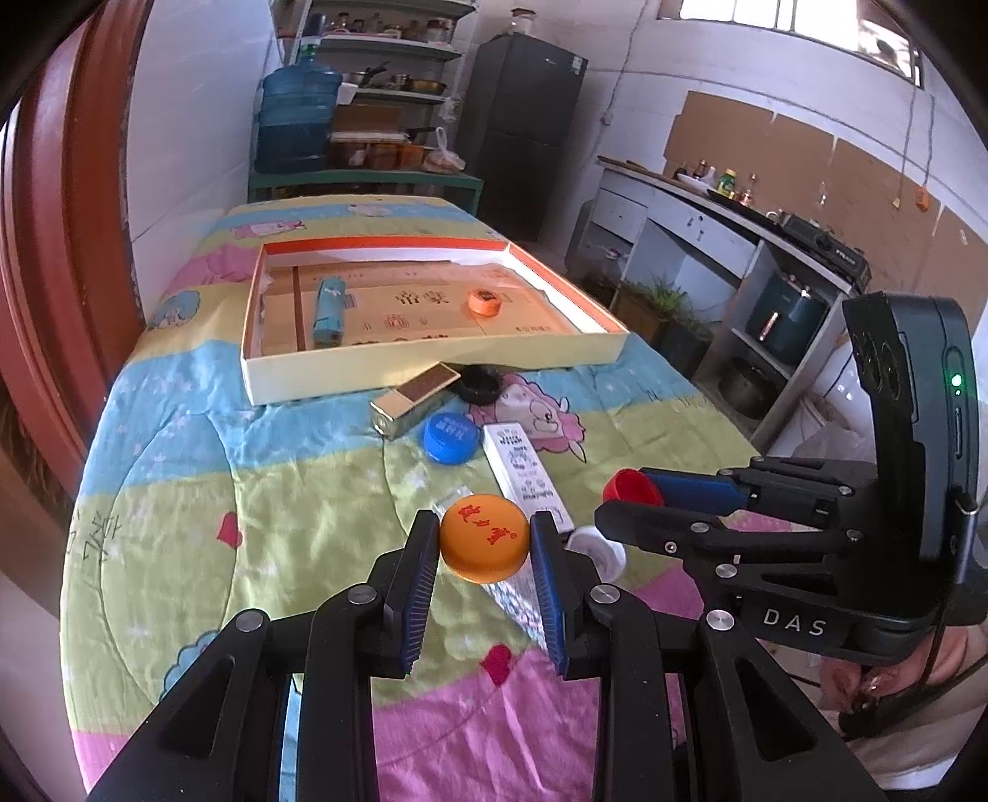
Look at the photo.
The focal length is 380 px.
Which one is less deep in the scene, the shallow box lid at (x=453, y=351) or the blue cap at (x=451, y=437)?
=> The blue cap
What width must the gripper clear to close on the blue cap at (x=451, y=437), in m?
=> About 0.031 m
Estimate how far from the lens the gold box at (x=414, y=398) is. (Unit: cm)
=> About 21.1 cm
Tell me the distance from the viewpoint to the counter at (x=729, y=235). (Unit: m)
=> About 0.967 m
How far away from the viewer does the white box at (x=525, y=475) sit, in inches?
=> About 7.7 in
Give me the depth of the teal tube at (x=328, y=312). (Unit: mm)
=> About 259 mm
